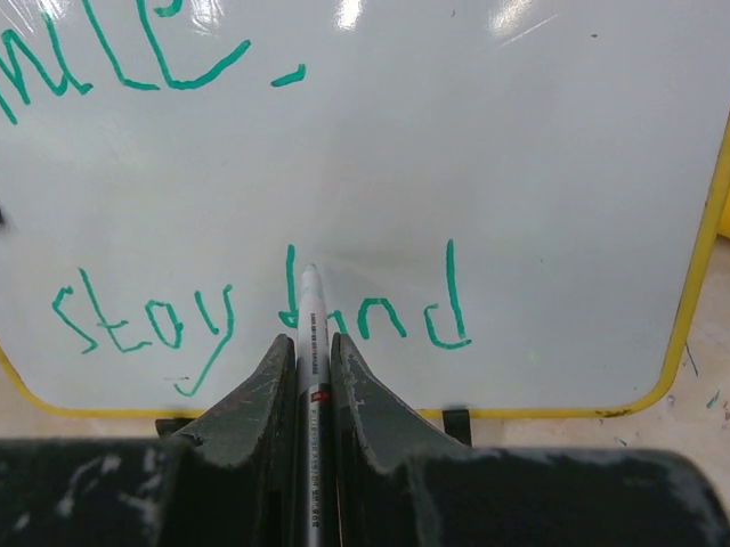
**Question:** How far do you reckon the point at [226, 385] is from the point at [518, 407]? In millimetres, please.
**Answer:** That's roughly 150 millimetres.

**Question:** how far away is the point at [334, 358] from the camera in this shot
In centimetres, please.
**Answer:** The camera is 12.4 centimetres from the point at [334, 358].

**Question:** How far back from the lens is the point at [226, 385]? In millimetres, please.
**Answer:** Roughly 260 millimetres.

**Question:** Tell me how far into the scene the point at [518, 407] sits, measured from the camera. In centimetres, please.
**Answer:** It's 24.7 centimetres away.

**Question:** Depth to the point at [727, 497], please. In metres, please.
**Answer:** Depth: 0.250 metres.

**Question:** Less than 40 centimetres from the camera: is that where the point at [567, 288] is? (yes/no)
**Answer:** yes

